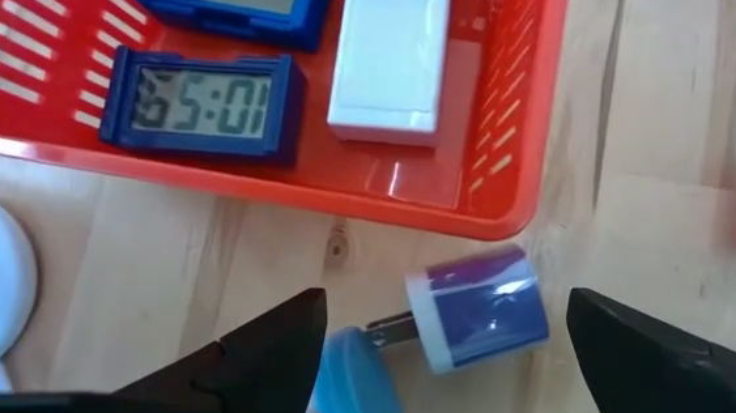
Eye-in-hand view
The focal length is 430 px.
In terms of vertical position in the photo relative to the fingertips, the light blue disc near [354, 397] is further down.
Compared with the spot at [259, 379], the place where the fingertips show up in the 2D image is higher.
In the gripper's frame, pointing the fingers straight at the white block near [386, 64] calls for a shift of 2 cm left and 6 cm up.
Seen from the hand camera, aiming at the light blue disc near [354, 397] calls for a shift down.
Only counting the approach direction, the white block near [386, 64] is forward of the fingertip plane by 5 cm.
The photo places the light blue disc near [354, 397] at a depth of 10 cm.
